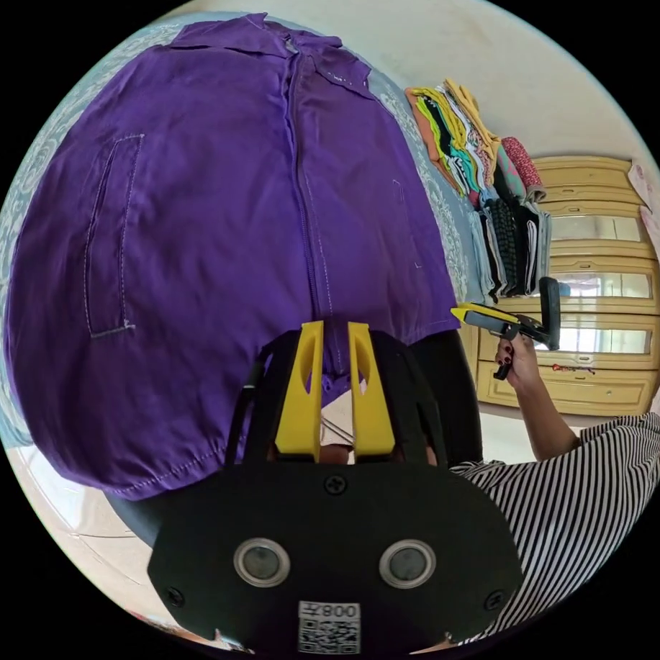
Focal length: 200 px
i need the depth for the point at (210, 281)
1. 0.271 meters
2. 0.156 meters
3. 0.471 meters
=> 2.
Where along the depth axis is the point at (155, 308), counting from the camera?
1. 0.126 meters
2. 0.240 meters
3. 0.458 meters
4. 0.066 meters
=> 1.
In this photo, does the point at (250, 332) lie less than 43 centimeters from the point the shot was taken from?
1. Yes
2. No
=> 1.
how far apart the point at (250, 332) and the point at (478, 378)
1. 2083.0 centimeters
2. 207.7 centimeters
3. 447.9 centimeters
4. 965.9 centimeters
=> 2.
